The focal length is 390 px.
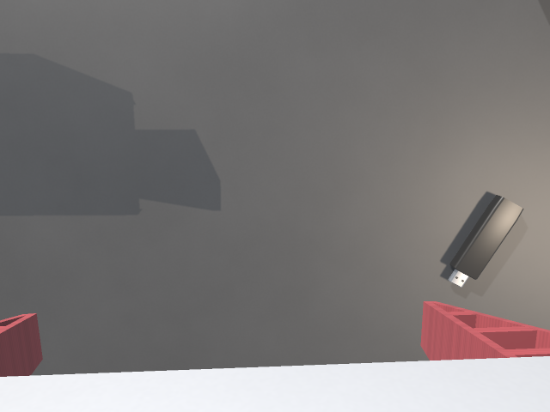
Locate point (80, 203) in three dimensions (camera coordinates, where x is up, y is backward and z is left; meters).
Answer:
(0.001, -0.189, 0.095)

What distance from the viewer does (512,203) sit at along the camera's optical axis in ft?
0.61

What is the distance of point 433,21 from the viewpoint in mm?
174

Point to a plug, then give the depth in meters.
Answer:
(484, 239), 0.189 meters

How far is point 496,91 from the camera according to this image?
180mm

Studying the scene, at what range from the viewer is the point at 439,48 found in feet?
0.58

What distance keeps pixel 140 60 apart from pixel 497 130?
170 mm

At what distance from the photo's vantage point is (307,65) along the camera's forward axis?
17.7 centimetres

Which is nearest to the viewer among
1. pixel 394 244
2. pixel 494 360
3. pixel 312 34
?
pixel 494 360

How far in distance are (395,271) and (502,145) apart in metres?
0.08

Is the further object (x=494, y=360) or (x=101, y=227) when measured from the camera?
(x=101, y=227)

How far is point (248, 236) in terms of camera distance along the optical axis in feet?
0.64

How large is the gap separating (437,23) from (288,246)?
124 mm

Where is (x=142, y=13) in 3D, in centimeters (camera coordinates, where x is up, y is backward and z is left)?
(8.5, -17.1, 5.9)

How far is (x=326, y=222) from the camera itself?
193 mm

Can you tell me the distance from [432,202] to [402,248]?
2.7cm

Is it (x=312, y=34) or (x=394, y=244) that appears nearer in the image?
(x=312, y=34)

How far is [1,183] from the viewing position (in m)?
0.19
